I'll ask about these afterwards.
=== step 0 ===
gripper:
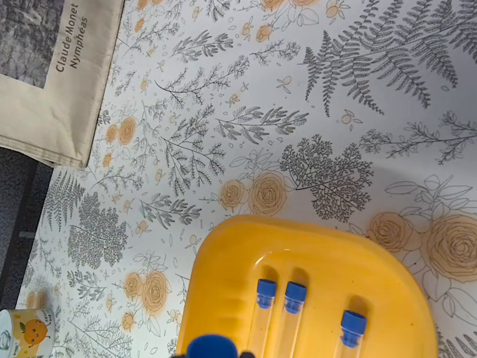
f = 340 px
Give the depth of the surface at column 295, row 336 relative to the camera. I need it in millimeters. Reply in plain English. Looking through the camera, the surface at column 295, row 336 is about 269 mm away.
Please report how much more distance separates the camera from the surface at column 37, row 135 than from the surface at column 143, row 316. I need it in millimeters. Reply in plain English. The surface at column 37, row 135 sits deeper in the scene than the surface at column 143, row 316, by 117 mm.
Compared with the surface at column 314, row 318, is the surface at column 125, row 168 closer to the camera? No.
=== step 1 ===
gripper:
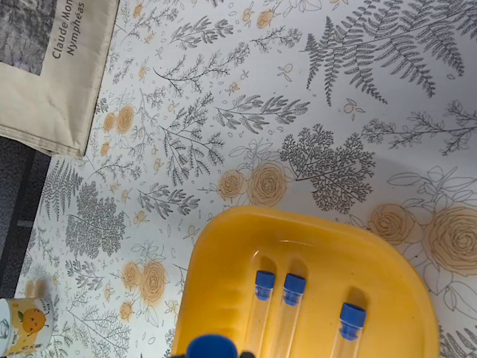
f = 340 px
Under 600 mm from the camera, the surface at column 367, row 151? Yes.
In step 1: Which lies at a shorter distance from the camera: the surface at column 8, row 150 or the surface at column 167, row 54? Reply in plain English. In the comparison between the surface at column 8, row 150 and the surface at column 167, row 54, the closer to the camera is the surface at column 167, row 54.
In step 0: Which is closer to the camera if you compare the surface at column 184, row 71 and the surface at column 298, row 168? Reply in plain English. The surface at column 184, row 71 and the surface at column 298, row 168 differ in depth, and the closer of them is the surface at column 298, row 168.
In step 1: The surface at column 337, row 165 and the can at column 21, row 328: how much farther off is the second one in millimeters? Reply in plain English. Along the optical axis, the can at column 21, row 328 is offset behind the surface at column 337, row 165 by 166 mm.
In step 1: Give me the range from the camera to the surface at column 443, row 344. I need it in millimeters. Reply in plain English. The picture puts the surface at column 443, row 344 at a depth of 220 mm.
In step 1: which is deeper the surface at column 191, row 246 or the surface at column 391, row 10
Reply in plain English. Ranking the surface at column 191, row 246 and the surface at column 391, row 10 by depth, the farther comes out as the surface at column 191, row 246.
